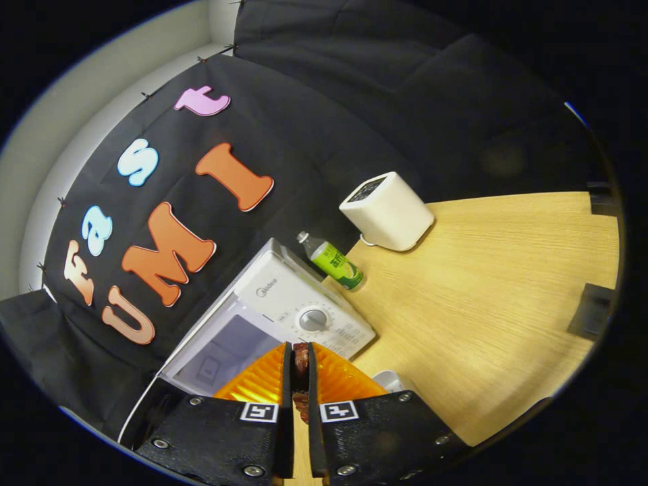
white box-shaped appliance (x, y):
(389, 210)
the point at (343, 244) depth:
743 millimeters
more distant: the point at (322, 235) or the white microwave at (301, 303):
the point at (322, 235)
